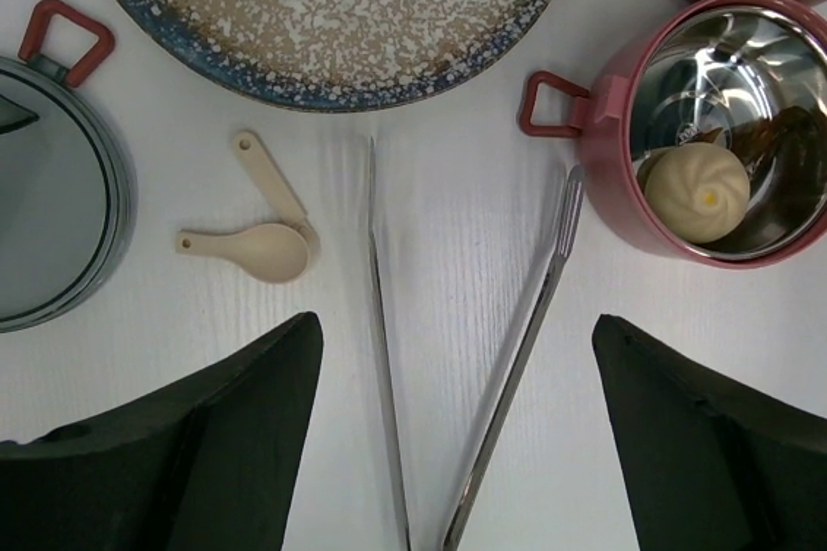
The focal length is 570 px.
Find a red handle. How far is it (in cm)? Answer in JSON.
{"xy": [541, 78], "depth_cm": 33.4}
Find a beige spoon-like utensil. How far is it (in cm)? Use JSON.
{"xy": [271, 252], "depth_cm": 31.7}
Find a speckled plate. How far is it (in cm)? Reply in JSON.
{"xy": [313, 8], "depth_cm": 30.8}
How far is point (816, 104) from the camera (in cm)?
32.1
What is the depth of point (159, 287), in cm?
31.7
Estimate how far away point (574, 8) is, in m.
0.339
